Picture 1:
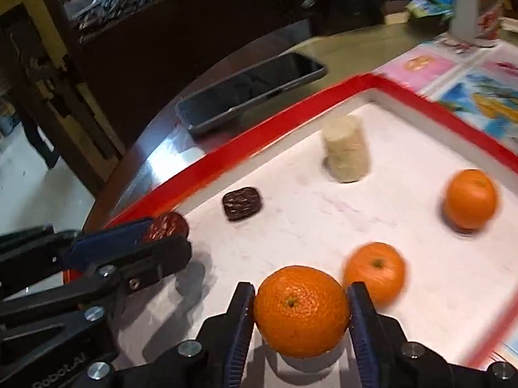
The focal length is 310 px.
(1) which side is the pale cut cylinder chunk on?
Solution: right
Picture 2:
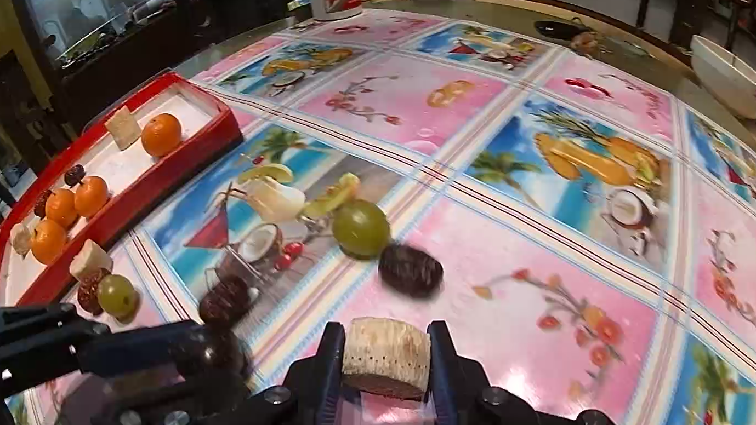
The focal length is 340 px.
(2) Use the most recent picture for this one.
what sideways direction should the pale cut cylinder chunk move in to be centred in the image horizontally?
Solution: right
